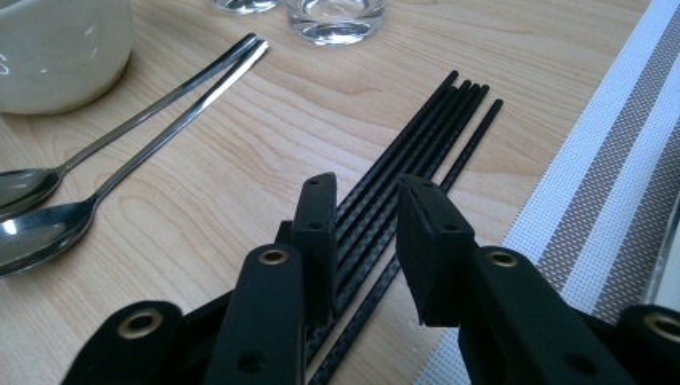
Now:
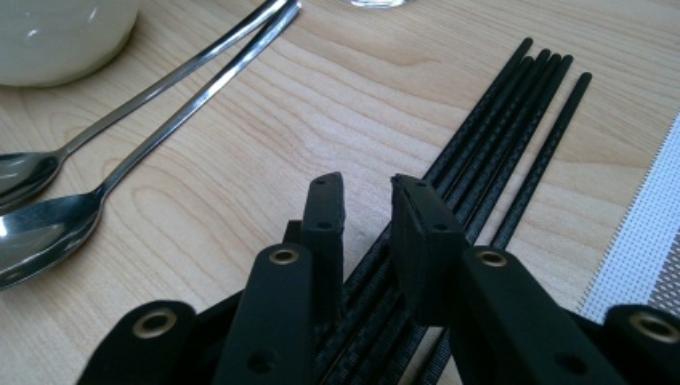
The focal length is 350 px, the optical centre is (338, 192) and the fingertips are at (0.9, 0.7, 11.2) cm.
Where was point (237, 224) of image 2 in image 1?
[204, 226]
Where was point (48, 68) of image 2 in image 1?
[54, 99]
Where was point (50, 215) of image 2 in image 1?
[50, 219]
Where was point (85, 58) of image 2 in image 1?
[85, 90]
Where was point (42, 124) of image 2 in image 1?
[46, 145]
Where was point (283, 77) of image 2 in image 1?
[250, 105]
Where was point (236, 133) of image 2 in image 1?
[208, 152]
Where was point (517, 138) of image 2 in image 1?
[435, 153]
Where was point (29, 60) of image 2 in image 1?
[38, 92]
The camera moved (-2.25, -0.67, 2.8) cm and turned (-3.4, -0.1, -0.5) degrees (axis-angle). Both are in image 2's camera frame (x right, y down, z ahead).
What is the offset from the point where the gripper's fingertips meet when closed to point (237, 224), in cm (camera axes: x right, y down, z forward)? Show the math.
In image 1: (204, 226)
Lens distortion: small
Without the rotation = (204, 226) rotated by (3.4, 0.1, 0.5) degrees = (205, 204)
Parallax in x = 205 - 237 = -32 px
Pixels from centre = 205 - 338 = -133 px
Depth = (focal length * move right - pixels from centre * move ahead) / parallax = (350 * (-2.25) - (-133) * 2.8) / (-32) = (-787.5 - (-372.4)) / (-32) = -415.1 / (-32) = 13.0 cm
Right of the camera = (x - centre x) * depth / focal length = (237 - 338) * 13.0 / 350 = -3.8 cm
Down from the camera = (y - centre y) * depth / focal length = (224 - 192) * 13.0 / 350 = 1.2 cm
Offset = (right, down, depth) - fingertips = (-3.8, 1.2, 13.0) - (0.9, 0.7, 11.2) = (-4.7, 0.5, 1.8) cm
Between the fingers? no
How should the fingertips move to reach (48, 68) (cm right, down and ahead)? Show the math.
In image 1: (54, 99)
Lens distortion: small
Without the rotation = (54, 99) rotated by (3.4, 0.1, 0.5) degrees = (51, 74)
Parallax in y = 74 - 68 = 6 px, too small to triangulate
Depth by eye ~ 14.9 cm
Right of the camera ~ -12.5 cm
Down from the camera ~ -5.4 cm
Offset = (right, down, depth) - fingertips = (-12.5, -5.4, 14.9) - (0.9, 0.7, 11.2) = (-13.4, -6.1, 3.7) cm
Between the fingers? no
